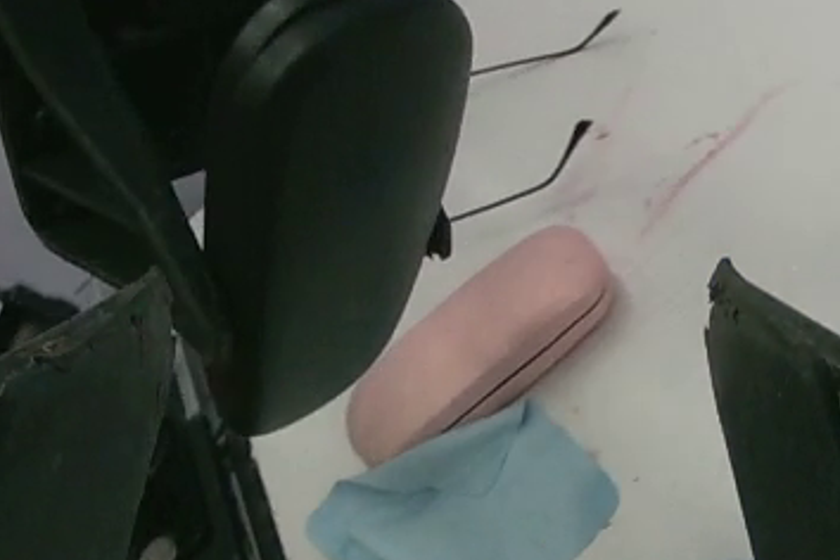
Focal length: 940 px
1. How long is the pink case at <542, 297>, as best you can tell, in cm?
15.5
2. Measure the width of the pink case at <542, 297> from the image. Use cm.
6.2
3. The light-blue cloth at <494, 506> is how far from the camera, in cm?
42.3
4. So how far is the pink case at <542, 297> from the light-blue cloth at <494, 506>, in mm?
99
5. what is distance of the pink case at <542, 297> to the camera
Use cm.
45.2
